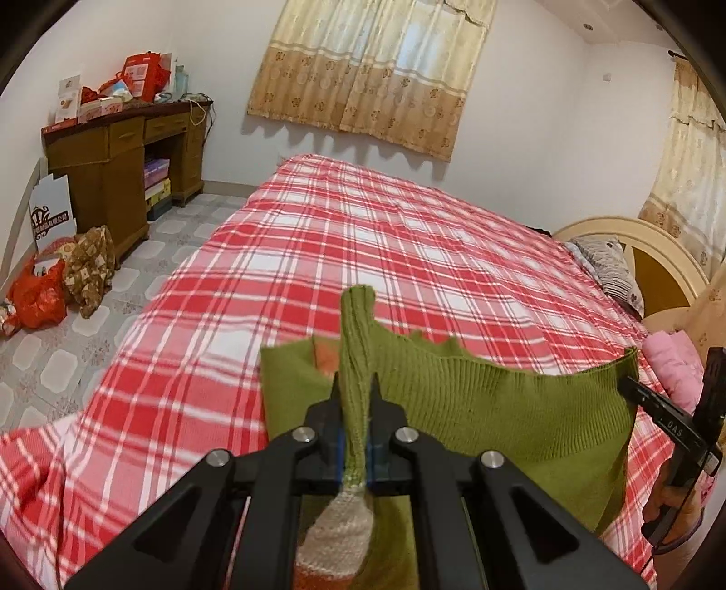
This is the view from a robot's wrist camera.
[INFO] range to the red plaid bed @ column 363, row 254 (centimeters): 45.1
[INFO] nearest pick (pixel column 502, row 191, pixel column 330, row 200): pixel column 330, row 200
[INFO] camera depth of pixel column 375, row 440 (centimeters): 7.8
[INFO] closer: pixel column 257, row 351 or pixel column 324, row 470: pixel column 324, row 470
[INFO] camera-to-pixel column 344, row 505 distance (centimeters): 6.7
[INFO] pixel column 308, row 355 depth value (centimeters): 22.9
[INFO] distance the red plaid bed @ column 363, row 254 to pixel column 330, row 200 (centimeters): 25.2
